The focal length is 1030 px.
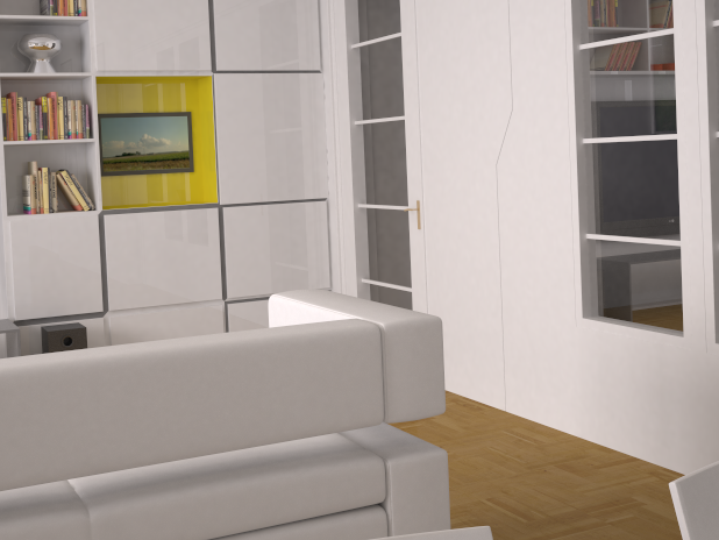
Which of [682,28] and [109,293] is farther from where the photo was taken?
[109,293]

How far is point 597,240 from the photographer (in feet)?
14.5

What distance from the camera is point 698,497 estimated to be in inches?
43.7

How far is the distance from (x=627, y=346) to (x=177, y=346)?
7.85 ft

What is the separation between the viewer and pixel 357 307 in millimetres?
2898

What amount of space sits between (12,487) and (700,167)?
8.75ft

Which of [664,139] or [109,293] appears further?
[109,293]

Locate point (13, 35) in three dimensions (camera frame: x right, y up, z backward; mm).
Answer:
(-2062, 1394, -6038)

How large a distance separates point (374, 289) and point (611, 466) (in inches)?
107

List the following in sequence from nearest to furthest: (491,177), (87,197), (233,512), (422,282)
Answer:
(233,512) < (491,177) < (422,282) < (87,197)

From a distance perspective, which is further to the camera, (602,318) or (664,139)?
(602,318)

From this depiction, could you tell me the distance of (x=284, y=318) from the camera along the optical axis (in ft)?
10.5

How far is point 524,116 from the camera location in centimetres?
474

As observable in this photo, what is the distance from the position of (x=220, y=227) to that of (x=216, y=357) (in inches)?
160

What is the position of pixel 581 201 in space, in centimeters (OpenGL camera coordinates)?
(96, 30, -446)

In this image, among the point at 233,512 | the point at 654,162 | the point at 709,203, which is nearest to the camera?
the point at 233,512

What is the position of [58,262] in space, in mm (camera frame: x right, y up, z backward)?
(-1745, 45, -5985)

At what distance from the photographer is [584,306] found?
4.51m

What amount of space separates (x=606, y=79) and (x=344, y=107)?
2397 millimetres

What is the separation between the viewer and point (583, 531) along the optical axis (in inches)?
138

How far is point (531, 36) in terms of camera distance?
15.2ft

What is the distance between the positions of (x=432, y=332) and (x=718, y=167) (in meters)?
1.65

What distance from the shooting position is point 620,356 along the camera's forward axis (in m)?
4.31
